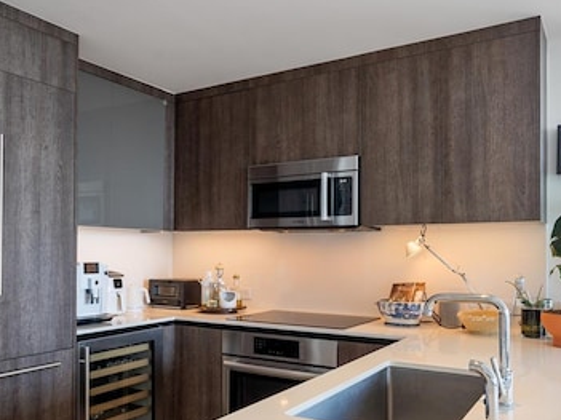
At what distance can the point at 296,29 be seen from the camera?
8.60 feet

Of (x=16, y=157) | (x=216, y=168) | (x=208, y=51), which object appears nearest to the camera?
(x=16, y=157)

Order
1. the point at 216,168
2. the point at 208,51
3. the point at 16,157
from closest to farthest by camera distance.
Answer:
the point at 16,157, the point at 208,51, the point at 216,168

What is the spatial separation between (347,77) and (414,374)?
185cm

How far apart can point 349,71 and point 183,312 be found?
1812 millimetres

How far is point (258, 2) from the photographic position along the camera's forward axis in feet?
7.69

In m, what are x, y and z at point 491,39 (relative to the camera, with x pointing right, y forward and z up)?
(1.04, 2.59, 0.83)

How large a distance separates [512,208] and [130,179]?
2193 millimetres

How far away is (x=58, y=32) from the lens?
8.59 feet

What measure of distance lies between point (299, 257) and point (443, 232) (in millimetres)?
959

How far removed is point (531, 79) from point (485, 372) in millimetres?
1837

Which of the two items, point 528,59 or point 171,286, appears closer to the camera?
point 528,59

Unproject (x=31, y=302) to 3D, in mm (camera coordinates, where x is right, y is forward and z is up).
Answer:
(-1116, 2347, -422)

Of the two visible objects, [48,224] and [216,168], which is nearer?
[48,224]

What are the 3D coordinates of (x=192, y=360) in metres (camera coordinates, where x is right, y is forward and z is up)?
(-0.52, 3.02, -0.89)

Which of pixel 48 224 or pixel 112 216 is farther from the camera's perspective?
pixel 112 216

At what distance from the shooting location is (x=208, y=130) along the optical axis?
352 centimetres

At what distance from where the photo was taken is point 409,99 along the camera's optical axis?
2792 millimetres

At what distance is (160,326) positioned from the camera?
304 centimetres

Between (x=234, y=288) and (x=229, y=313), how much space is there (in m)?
0.40

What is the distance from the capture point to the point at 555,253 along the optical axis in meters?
2.24

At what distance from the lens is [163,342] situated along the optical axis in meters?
3.04

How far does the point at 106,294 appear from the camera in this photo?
9.63 ft
